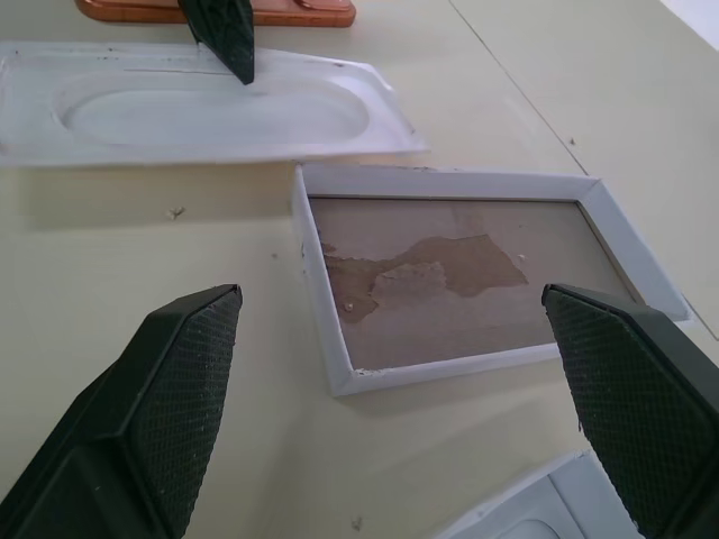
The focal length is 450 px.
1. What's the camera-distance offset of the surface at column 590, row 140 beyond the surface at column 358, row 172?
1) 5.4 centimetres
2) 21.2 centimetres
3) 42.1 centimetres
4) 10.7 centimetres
4
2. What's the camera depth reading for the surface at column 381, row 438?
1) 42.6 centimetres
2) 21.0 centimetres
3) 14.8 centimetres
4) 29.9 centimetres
3
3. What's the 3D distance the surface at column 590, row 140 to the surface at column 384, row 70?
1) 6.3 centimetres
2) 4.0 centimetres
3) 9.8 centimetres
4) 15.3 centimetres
4
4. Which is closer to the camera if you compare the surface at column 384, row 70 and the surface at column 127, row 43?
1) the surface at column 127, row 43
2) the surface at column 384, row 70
1
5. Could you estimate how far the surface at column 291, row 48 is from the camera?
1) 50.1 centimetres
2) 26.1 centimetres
2
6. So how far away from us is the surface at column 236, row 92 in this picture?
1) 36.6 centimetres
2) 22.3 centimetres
2
